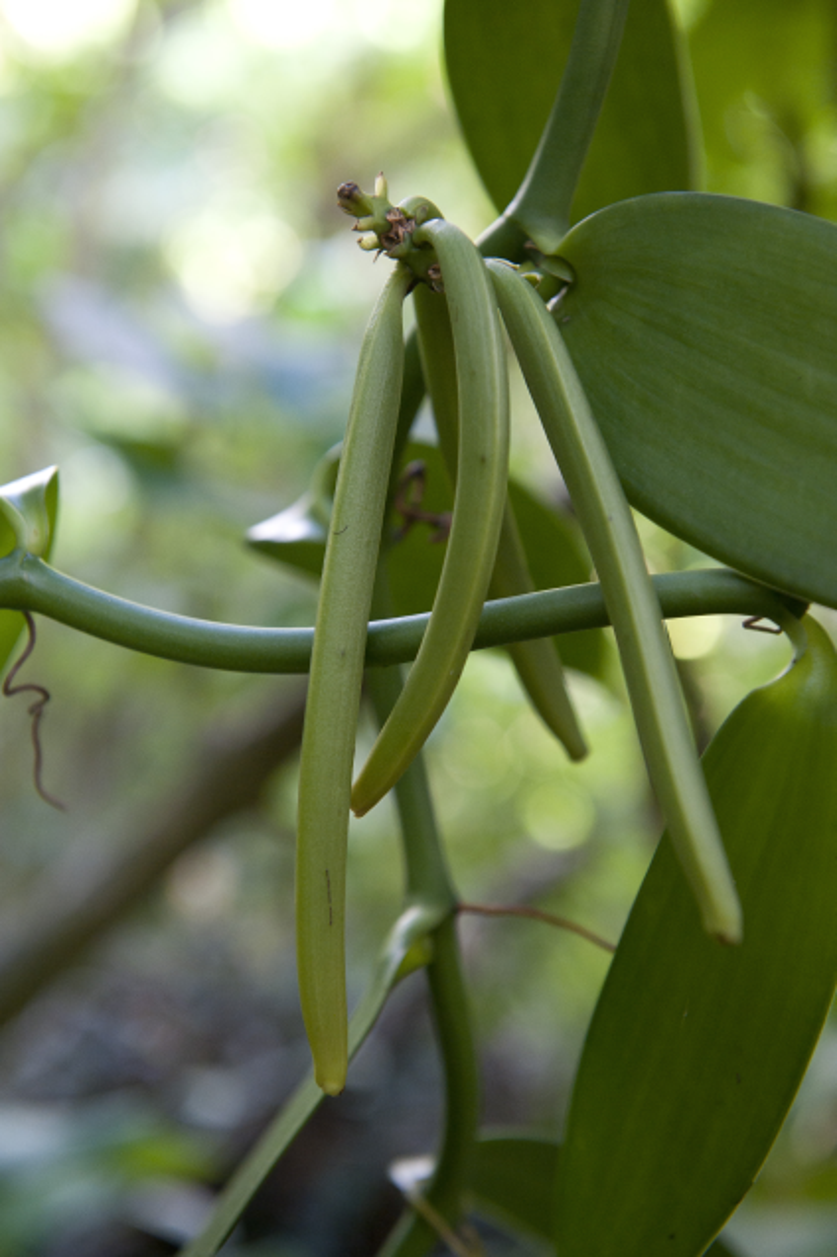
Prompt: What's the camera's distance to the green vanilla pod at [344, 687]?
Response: 23.7 cm.

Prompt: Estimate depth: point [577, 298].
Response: Maybe 26.9 cm.

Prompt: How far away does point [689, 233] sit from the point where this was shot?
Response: The camera is 25.8 cm from point [689, 233].

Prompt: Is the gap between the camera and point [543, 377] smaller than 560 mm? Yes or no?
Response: Yes.

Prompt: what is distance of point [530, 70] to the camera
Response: I'd estimate 33.6 cm.

